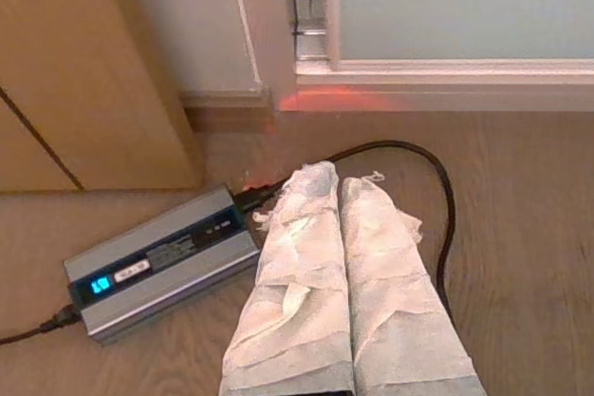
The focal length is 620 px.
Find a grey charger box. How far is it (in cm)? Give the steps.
Location: (190, 248)
Edge pixels: (76, 307), (246, 224)
Apparent span = sqrt((246 - 76)^2 + (307 - 224)^2) = 189 px
True span ≈ 22.5 cm
Depth = focal length * true span / apparent span = 620 * 22.5 / 189 = 73.8 cm
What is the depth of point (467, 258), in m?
0.767
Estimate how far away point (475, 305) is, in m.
0.743
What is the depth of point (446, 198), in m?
0.802
